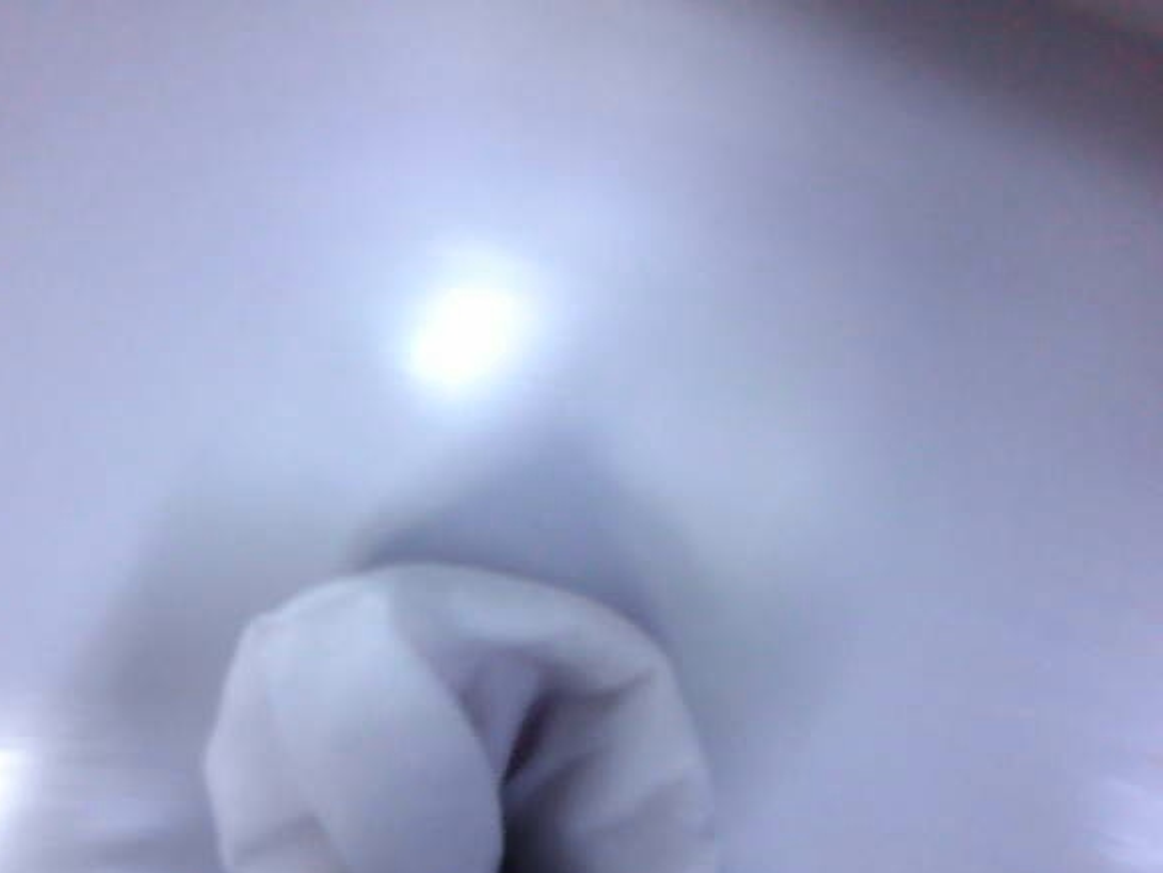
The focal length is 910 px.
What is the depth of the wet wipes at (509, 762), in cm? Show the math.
Real size ≈ 6.0 cm
Endpoints: (207, 762), (707, 762)
Size in the image = 707 - 207 = 500 px
Depth = focal length × real size / size in the image = 910 × 6.0 / 500 = 10.9 cm
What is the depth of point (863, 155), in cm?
10.7
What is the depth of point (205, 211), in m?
0.110
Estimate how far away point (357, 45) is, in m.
0.106
